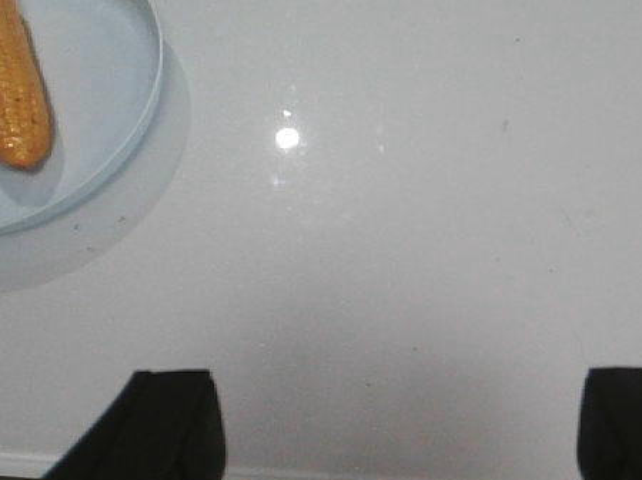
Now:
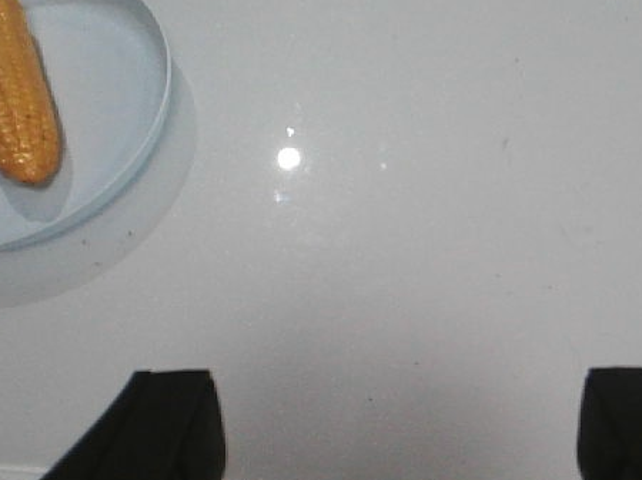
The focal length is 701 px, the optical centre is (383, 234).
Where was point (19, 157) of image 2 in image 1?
[8, 141]
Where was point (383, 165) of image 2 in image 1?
[380, 148]
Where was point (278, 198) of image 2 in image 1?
[275, 181]
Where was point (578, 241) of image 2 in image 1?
[579, 224]
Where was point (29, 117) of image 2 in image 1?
[18, 100]
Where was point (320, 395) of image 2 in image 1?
[317, 381]
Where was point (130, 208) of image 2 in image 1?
[123, 193]
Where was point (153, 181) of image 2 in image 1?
[146, 165]
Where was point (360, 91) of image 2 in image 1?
[356, 72]
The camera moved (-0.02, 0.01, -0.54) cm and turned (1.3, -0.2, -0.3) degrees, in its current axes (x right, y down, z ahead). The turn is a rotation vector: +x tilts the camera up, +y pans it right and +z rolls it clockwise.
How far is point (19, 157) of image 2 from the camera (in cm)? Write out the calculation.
Match in image 1: (8, 141)
Lens distortion: small
With the camera's turn undone = (8, 141) rotated by (-1.3, 0.2, 0.3) degrees = (13, 155)
Parallax in x = 13 - 19 = -6 px, too small to triangulate
Estimated depth: about 36.1 cm
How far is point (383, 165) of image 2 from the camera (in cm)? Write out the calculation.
Match in image 1: (380, 148)
Lens distortion: small
With the camera's turn undone = (380, 148) rotated by (-1.3, 0.2, 0.3) degrees = (383, 164)
Parallax in y = 164 - 165 = -1 px, too small to triangulate
Estimated depth: about 37.2 cm
